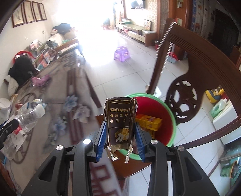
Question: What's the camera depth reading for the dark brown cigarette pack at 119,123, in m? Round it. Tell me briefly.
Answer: It's roughly 0.12 m from the lens.

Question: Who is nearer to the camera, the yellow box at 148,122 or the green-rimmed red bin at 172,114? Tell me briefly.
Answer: The green-rimmed red bin is closer to the camera.

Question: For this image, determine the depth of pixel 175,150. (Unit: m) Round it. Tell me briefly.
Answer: Roughly 0.06 m.

